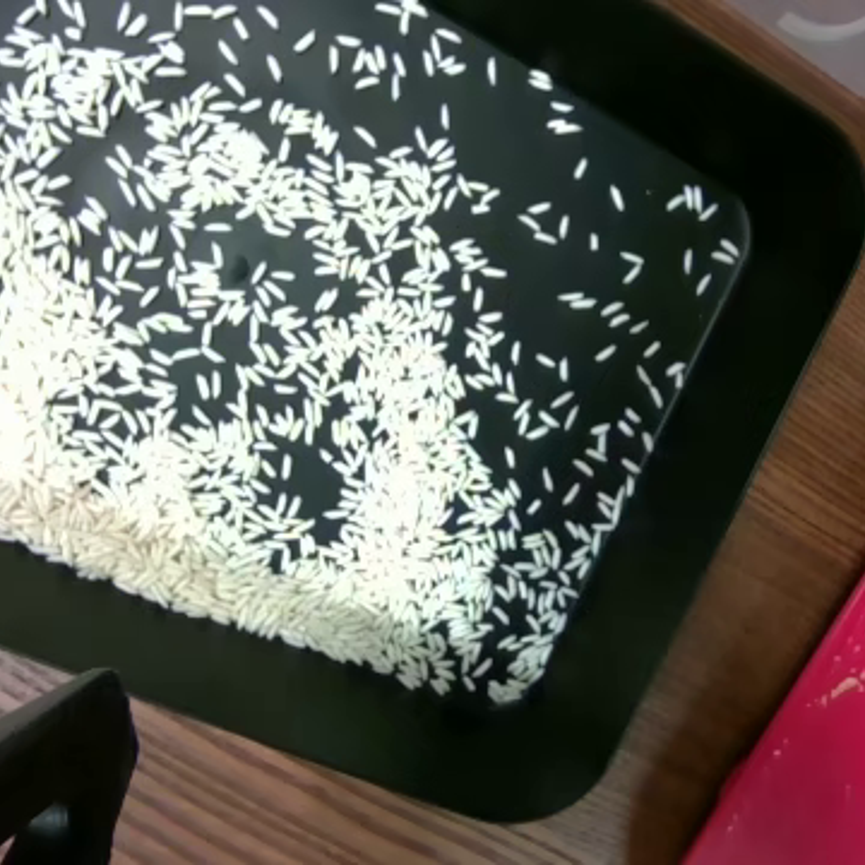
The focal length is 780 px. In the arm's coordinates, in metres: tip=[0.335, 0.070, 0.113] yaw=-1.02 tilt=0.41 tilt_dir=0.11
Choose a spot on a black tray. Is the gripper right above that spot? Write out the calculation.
Black tray: pixel (500, 765)
Where the gripper would land: (430, 518)
Error right in the picture ≈ 0.017 m
Error up in the picture ≈ -0.063 m
Picture right, in the arm's axes = (cos(yaw), sin(yaw)) = (cos(-1.02), sin(-1.02)) = (0.523, -0.852)
Picture up, in the arm's axes = (-sin(yaw), cos(yaw)) = (0.852, 0.523)
Move = error right × picture right + error up × picture up = 0.017 × (0.523, -0.852) + (-0.063) × (0.852, 0.523) = (-0.045, -0.047) m
Goal = tip + move = (0.335, 0.070) + (-0.045, -0.047) = (0.290, 0.023) m
Length of the move = √((-0.045)² + (-0.047)²) = 0.065 m
Lined up (within 0.02 m)? 0.065 ≥ 0.02, so no
